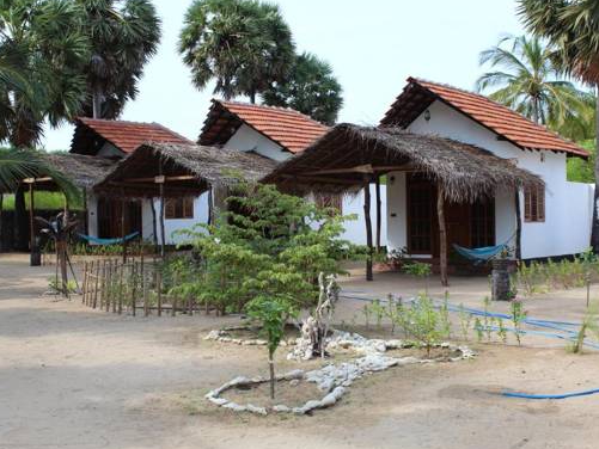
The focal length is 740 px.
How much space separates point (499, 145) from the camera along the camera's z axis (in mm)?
16833

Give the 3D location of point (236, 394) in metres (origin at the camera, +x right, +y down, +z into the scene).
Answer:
(-0.50, 1.36, 5.87)

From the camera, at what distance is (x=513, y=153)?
1673 cm

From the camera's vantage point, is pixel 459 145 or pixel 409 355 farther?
pixel 459 145

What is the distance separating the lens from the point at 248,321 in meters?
8.75

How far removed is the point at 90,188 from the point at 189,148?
3959 millimetres

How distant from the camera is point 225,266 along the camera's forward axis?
28.8 feet

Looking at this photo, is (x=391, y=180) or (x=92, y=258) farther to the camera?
(x=92, y=258)

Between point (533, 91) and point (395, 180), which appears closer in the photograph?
point (395, 180)

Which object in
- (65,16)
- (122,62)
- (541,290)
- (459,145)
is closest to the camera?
(541,290)

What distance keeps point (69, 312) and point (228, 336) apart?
3661mm

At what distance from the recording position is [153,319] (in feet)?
33.3

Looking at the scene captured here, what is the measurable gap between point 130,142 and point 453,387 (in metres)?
19.3

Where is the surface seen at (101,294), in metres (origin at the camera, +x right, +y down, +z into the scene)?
(-3.06, 1.08, 11.35)

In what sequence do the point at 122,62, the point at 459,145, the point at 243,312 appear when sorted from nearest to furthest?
the point at 243,312, the point at 459,145, the point at 122,62

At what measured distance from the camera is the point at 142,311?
10.8 metres

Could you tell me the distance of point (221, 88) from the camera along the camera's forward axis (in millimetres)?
29353

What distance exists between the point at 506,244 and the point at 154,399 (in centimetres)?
1199

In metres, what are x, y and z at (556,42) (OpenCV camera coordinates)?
(6.11, -4.34, 17.62)

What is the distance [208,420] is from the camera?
205 inches

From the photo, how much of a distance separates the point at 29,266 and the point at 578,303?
582 inches

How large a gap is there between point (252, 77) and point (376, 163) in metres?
14.2

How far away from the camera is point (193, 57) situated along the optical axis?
29.2m
